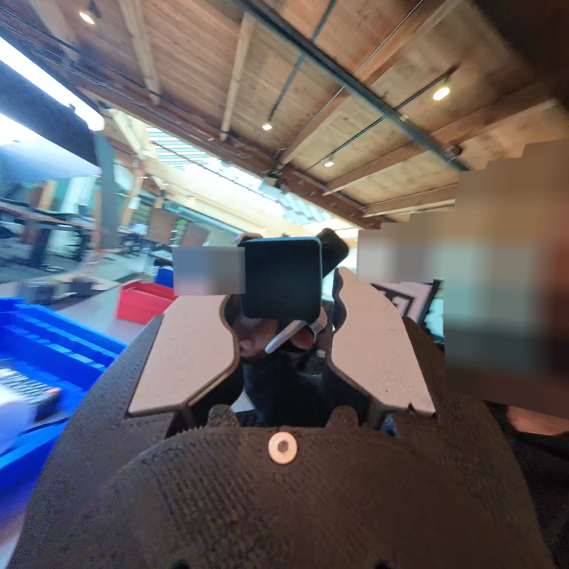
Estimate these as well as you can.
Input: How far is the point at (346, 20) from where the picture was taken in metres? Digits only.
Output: 2.185
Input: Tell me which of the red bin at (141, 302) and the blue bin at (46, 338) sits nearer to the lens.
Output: blue bin
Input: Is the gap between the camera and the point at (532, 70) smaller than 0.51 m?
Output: no
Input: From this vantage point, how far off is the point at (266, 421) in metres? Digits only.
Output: 0.400
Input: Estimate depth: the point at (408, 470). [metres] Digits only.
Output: 0.047
